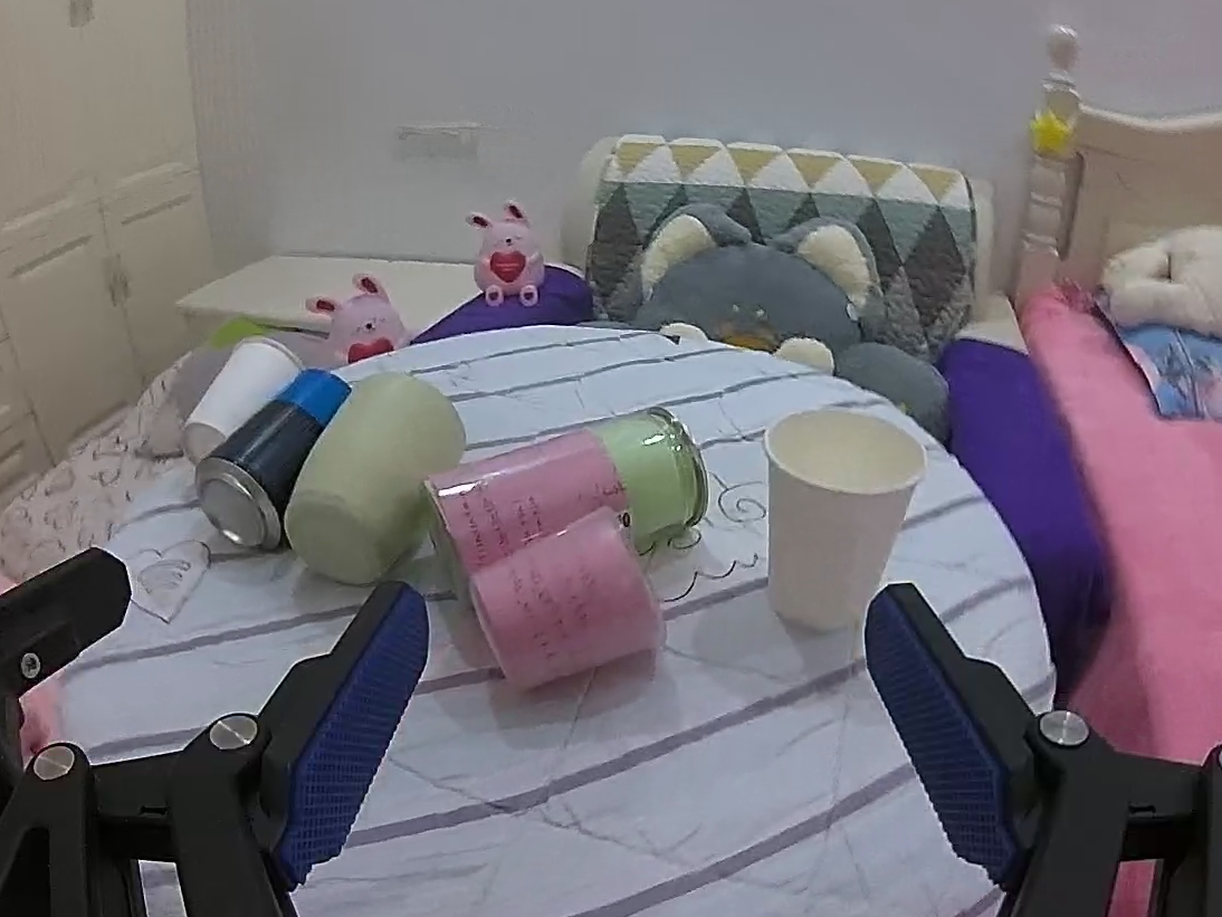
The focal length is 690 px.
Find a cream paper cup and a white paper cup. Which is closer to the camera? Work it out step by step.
Cream paper cup: pixel (836, 513), depth ≈ 26.4 cm
White paper cup: pixel (239, 378), depth ≈ 39.7 cm
Compare the depths: 26.4 < 39.7
Answer: cream paper cup
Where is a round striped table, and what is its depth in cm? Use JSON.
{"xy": [656, 820], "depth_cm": 21.8}
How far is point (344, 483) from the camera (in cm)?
30.6
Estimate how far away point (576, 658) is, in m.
0.260
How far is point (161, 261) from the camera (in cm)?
165.2
